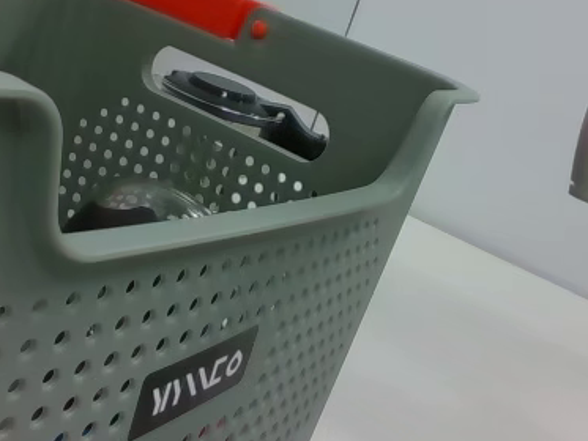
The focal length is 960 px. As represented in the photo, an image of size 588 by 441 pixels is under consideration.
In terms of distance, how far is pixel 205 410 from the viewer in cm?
29.7

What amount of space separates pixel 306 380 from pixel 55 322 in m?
0.177

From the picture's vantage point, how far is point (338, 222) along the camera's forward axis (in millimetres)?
328

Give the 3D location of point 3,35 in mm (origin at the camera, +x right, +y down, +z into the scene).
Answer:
(-151, -96, 488)

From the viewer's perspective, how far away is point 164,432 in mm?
280

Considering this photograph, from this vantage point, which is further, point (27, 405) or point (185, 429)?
point (185, 429)

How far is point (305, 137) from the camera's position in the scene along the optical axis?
0.624 meters

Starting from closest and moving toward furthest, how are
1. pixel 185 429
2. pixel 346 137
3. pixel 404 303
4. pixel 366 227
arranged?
pixel 185 429 → pixel 366 227 → pixel 346 137 → pixel 404 303

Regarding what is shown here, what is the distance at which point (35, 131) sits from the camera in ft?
0.571

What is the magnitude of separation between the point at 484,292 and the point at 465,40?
26.9 cm

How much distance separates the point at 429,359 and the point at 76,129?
0.280 metres

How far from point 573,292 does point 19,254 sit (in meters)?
0.799

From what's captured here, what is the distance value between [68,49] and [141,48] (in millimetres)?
41

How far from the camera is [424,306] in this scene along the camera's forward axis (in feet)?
2.411

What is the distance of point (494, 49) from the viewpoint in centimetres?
93.7

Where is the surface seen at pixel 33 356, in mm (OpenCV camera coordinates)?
(-58, 31, 214)

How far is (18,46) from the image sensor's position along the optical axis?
0.497 metres

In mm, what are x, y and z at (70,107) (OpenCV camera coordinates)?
(-121, -61, 511)

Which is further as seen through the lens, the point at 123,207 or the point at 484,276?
the point at 484,276

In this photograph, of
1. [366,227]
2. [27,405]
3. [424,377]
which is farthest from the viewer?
[424,377]

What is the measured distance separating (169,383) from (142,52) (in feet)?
0.880

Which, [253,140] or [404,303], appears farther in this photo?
[404,303]

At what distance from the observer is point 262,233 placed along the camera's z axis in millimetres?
278
